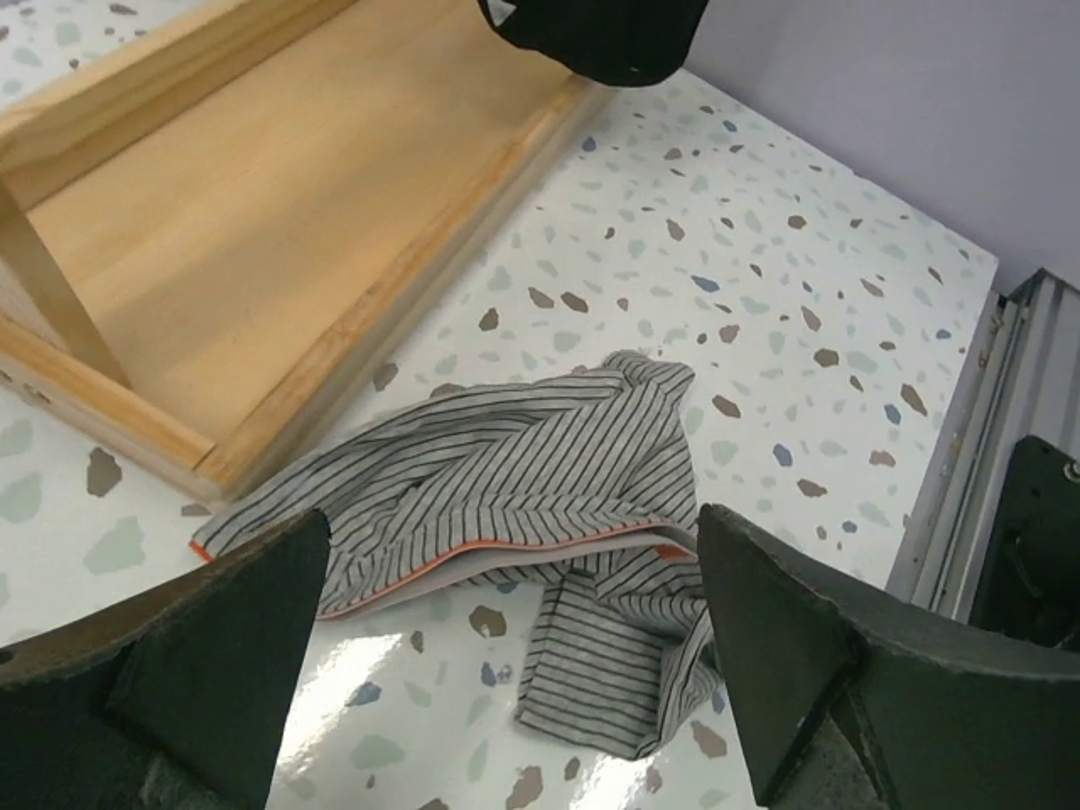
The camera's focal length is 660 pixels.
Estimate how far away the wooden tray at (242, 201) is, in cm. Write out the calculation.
Real size ≈ 24.2 cm
Edges: (100, 61), (411, 327)
Size in the image = √((411 - 100)² + (327 - 61)²) = 409 px
Distance from the camera = focal length · real size / size in the image = 660 · 24.2 / 409 = 39.1 cm
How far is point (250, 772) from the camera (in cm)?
10.7
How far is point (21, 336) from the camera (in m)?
0.29
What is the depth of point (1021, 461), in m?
0.44
